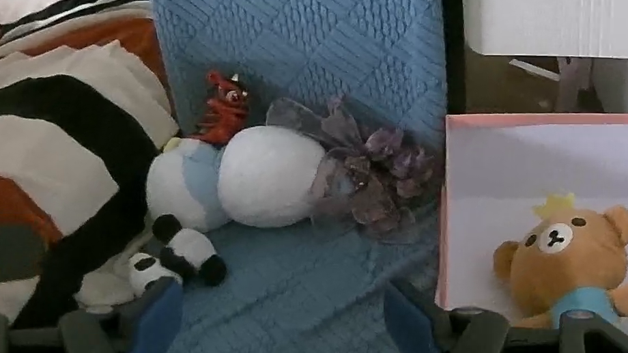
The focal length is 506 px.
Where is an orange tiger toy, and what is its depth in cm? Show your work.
Location: (224, 106)
Edges: (218, 145), (230, 77)
Span in the image = √((230 - 218)² + (145 - 77)²) = 69 px
Actual span ≈ 8.0 cm
Depth = focal length × actual span / span in the image = 506 × 8.0 / 69 = 58.7 cm
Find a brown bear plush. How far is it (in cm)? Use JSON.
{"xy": [572, 256], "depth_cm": 35.3}
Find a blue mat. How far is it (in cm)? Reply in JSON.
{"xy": [275, 332], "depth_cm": 44.6}
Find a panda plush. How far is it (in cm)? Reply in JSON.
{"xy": [180, 256], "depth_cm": 52.0}
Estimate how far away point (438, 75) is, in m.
0.481
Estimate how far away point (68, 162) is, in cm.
53.6
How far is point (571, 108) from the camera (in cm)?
103.7
